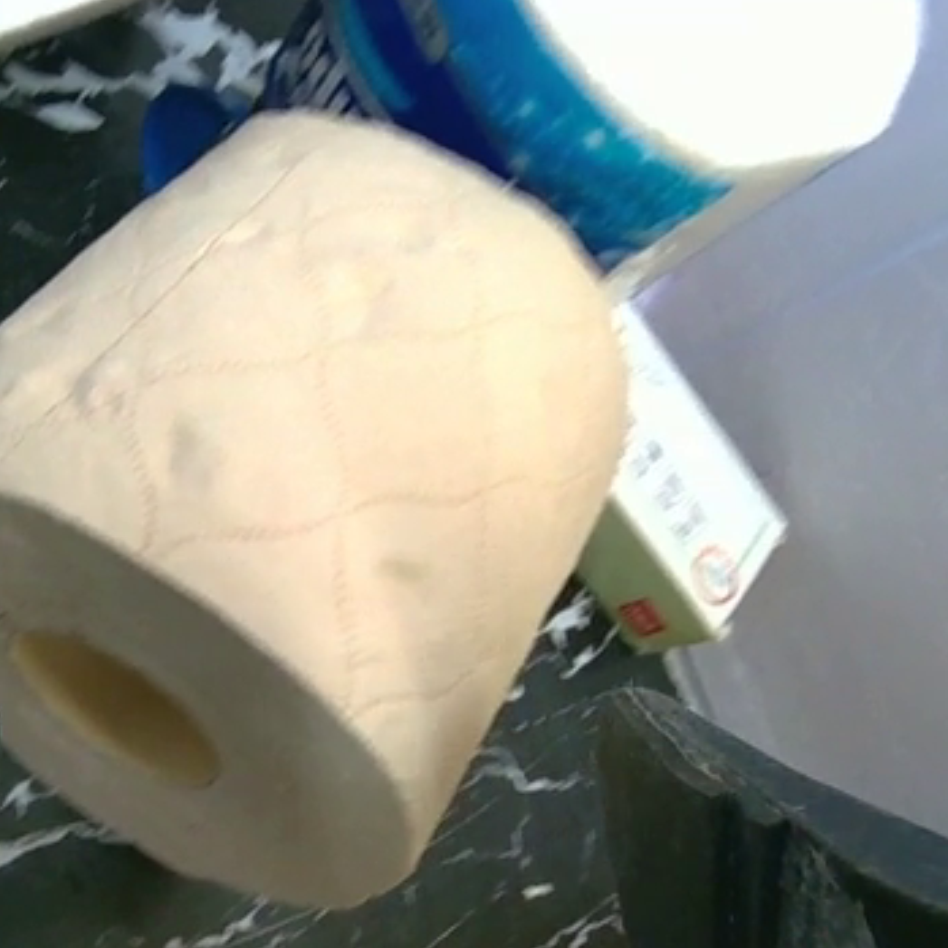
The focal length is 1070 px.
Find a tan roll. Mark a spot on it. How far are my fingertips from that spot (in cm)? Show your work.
Where the fingertips would meet: at (294, 709), depth ≈ 14.9 cm
Tan roll: at (245, 512), depth ≈ 14.2 cm
Forward = object depth - fingertip depth = 14.2 - 14.9 = -0.7 cm
Right of the fingertips ≈ -0.6 cm
Down from the fingertips ≈ -2.7 cm
Total distance = √(forward² + right² + down²) = √((-0.7)² + (-0.6)² + (-2.7)²) = 2.9 cm
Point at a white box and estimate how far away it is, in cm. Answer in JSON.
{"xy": [691, 525], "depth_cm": 31.4}
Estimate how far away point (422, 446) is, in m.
0.162
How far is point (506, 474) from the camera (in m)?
0.174
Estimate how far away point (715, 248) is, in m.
0.336
